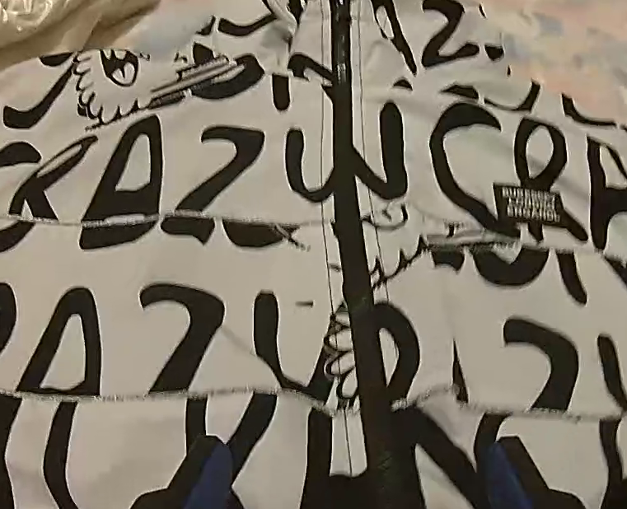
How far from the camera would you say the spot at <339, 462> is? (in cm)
21.2
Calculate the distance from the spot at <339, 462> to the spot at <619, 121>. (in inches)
16.5
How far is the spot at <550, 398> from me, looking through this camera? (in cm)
23.0
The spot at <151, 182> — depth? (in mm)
324
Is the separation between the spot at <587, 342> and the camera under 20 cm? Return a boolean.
false
